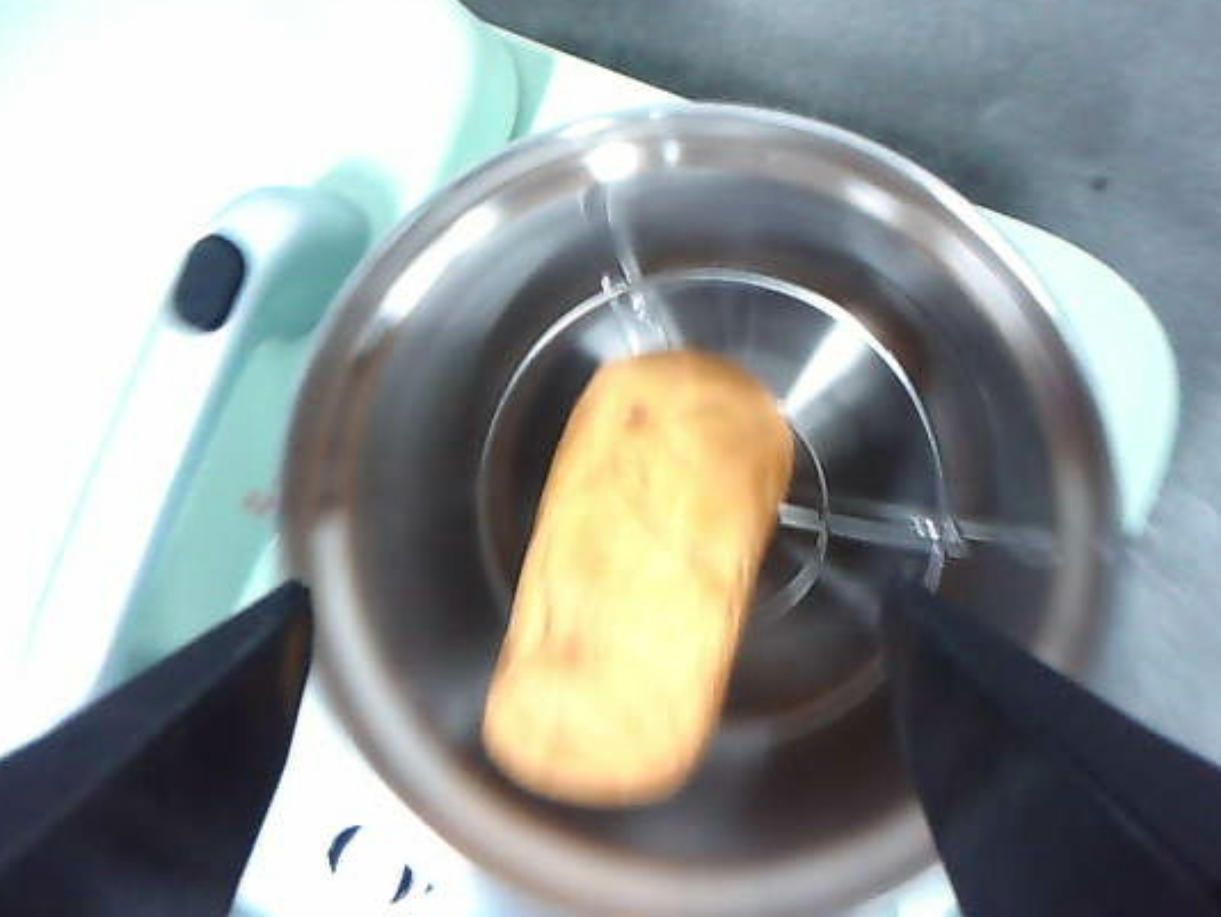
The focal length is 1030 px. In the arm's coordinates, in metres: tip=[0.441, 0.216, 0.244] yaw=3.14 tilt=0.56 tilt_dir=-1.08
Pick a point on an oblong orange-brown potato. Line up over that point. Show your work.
Oblong orange-brown potato: at (639, 570)
Going straight down, the gripper lands at: (704, 570)
Offset right in the picture ≈ -0.012 m
Offset up in the picture ≈ 0.000 m
Picture right, in the arm's axes = (cos(yaw), sin(yaw)) = (cos(3.14), sin(3.14)) = (-1.000, 0.002)
Picture up, in the arm's axes = (-sin(yaw), cos(yaw)) = (-0.002, -1.000)
Move = offset right × picture right + offset up × picture up = -0.012 × (-1.000, 0.002) + 0.000 × (-0.002, -1.000) = (0.012, 0.000) m
Target = tip + move = (0.441, 0.216) + (0.012, 0.000) = (0.453, 0.216) m
Distance to move = √(0.012² + 0.000²) = 0.012 m
Already lined up (within 0.02 m)? 0.012 < 0.02, so yes
